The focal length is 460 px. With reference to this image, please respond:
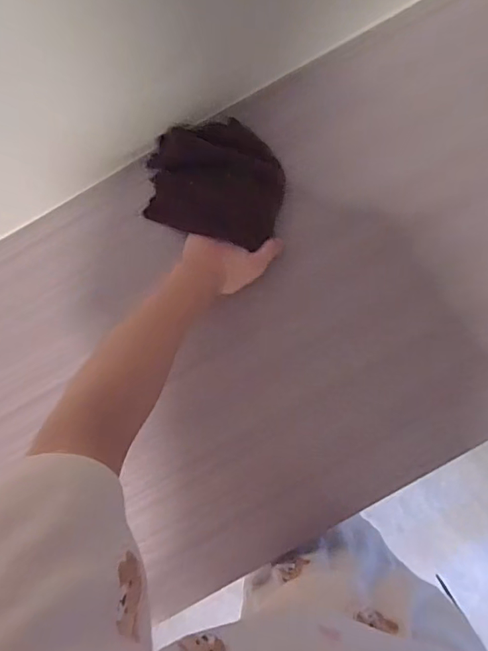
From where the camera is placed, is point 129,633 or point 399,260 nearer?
point 129,633

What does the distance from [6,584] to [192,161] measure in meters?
0.429

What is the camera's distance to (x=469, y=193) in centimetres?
51.9

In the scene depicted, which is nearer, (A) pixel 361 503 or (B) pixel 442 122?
(A) pixel 361 503

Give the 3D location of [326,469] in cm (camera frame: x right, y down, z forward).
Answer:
(8.7, 15.1, 48.5)

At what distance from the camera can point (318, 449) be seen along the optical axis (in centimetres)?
49.0

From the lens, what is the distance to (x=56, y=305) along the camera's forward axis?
1.692 feet

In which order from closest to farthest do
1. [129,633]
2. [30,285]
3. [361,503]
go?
1. [129,633]
2. [361,503]
3. [30,285]

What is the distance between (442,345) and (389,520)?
31.59 inches

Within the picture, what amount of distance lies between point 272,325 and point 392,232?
0.172 m

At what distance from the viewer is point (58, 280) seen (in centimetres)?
51.5

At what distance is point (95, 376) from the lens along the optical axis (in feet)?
1.061

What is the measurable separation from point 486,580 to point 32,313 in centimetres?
124.8

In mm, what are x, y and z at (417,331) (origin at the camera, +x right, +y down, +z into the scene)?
(187, 7, 496)

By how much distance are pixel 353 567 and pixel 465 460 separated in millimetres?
867

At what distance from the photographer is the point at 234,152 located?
19.54 inches

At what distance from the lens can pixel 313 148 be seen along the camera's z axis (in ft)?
1.684

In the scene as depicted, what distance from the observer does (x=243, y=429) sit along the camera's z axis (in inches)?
19.58

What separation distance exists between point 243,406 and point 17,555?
317mm

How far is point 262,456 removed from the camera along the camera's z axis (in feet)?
1.619

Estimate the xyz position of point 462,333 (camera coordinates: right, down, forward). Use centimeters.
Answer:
(23.4, 0.9, 49.4)

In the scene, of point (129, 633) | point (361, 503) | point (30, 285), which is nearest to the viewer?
point (129, 633)
